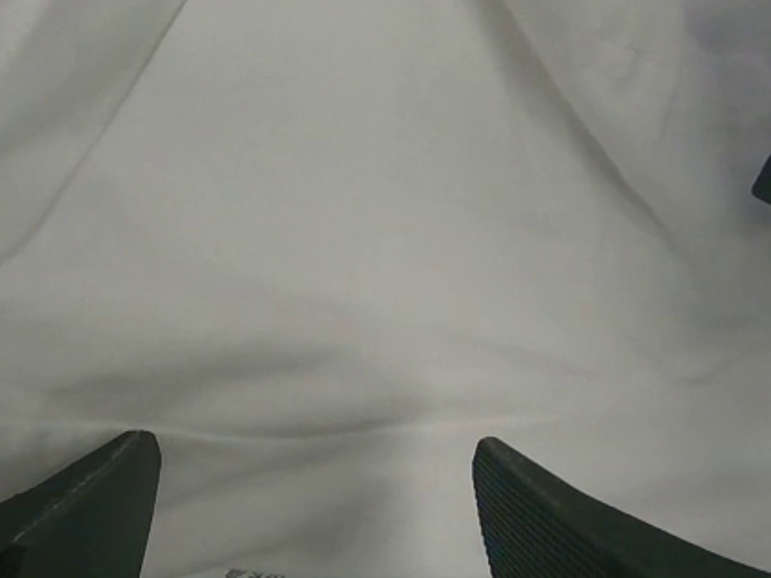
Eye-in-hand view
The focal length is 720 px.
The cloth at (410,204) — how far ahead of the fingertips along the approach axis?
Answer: approximately 61 millimetres
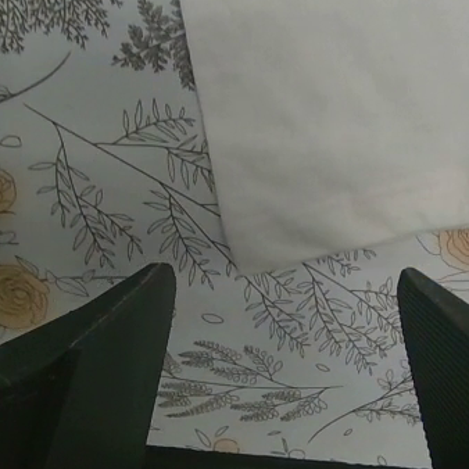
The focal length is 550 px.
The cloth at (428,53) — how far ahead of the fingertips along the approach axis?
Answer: approximately 68 millimetres
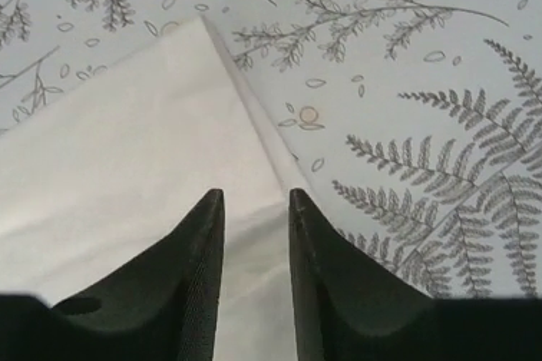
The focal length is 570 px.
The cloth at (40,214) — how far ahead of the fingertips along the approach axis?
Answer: approximately 49 millimetres
